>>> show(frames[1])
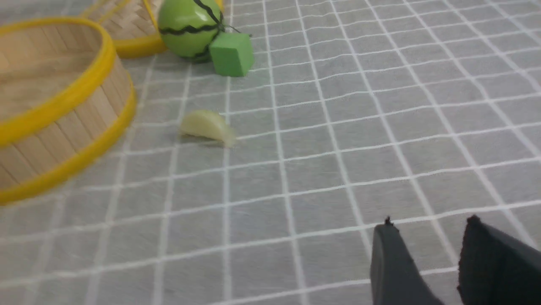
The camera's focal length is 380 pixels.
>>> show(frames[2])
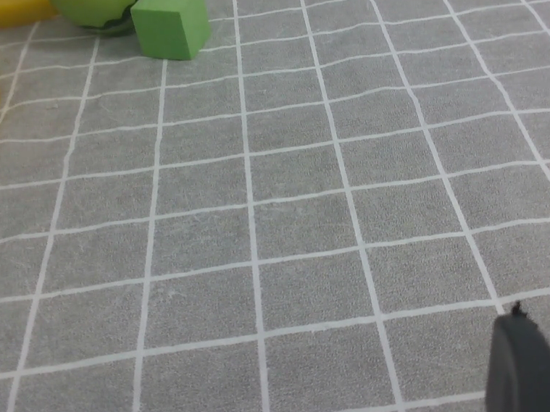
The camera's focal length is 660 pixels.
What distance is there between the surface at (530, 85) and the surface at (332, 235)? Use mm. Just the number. 158
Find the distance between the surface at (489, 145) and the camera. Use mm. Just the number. 334
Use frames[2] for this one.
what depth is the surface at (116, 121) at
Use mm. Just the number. 390
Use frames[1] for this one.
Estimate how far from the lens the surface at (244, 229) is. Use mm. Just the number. 281
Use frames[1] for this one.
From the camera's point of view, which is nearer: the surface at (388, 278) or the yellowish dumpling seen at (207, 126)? surface at (388, 278)
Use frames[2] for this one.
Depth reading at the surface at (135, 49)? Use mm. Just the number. 448
